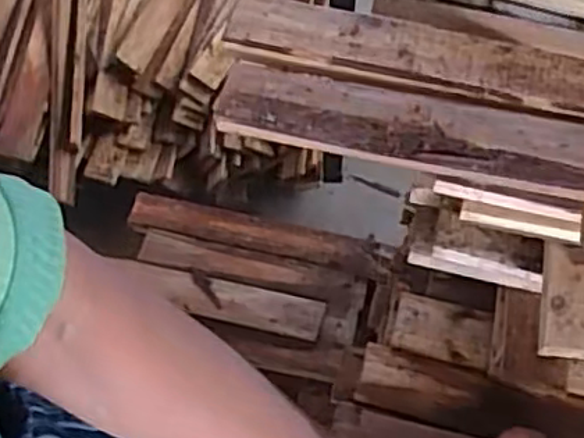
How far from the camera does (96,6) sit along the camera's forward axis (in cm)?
203.8

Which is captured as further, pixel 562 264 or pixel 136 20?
pixel 136 20

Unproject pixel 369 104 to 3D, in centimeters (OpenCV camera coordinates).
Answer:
(4.3, -6.4, 45.7)

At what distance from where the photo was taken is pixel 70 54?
6.131 ft

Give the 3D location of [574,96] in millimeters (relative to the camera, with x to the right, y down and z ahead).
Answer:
(158, -68, 460)

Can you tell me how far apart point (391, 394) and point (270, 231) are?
1.031 metres

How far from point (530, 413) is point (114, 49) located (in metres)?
1.619

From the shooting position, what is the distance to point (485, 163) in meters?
0.440

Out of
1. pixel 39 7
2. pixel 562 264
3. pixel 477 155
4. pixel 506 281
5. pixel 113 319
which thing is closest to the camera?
pixel 113 319

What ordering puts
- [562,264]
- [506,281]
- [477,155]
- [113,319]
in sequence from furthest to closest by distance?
[506,281] > [562,264] > [477,155] > [113,319]

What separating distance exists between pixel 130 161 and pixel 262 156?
0.328 m

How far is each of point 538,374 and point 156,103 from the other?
1522 mm

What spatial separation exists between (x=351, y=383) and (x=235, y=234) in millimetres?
1028

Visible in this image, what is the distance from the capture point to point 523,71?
0.469 m

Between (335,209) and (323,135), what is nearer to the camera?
(323,135)

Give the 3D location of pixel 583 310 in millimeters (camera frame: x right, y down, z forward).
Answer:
(167, 52, 470)

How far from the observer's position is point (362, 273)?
1517 mm

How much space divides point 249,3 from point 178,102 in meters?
1.444

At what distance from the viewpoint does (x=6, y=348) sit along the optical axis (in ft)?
1.147

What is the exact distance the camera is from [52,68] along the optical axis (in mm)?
1904

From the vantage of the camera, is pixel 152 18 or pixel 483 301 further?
pixel 152 18

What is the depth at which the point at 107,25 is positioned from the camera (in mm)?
2015

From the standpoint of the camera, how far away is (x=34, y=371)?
41.2 cm
